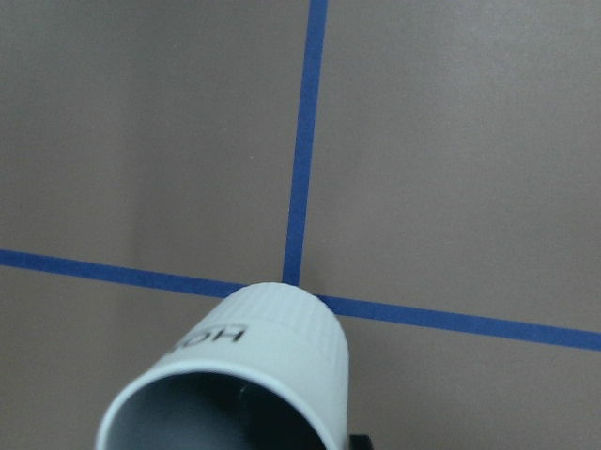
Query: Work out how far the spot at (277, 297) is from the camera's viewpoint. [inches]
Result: Somewhere near 6.6 in.
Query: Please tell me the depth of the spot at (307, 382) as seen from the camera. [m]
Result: Maybe 0.124 m.
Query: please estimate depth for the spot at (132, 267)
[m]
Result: I'd say 0.258 m.
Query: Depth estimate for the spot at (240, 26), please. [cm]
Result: It's about 24.6 cm away.
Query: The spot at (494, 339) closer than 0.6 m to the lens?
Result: yes
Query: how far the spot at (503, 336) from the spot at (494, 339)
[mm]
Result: Just about 5 mm.
